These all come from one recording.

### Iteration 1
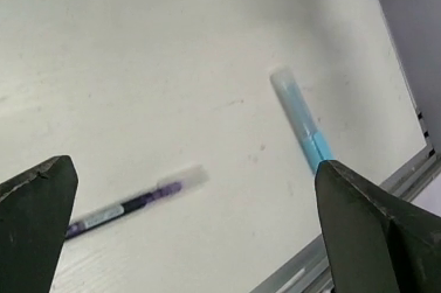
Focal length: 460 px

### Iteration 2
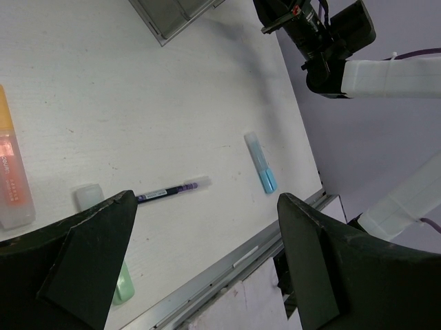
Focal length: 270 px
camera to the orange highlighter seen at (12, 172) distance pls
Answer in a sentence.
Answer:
The range from the camera to the orange highlighter seen at (12, 172) is 215 mm.
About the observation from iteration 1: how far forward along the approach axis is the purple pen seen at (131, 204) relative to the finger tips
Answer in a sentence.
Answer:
The along-axis distance from the fingertips to the purple pen seen at (131, 204) works out to 76 mm.
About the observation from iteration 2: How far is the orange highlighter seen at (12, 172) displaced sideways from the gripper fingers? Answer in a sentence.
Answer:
The sideways correction needed to align the end effector with the orange highlighter seen at (12, 172) is 158 mm to the left.
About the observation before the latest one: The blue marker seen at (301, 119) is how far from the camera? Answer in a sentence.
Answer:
Seen from the camera, the blue marker seen at (301, 119) lies at a depth of 466 mm.
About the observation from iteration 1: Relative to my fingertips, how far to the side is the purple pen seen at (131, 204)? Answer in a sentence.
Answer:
Laterally, the purple pen seen at (131, 204) lies away from the gripper tips by 51 mm to the left.
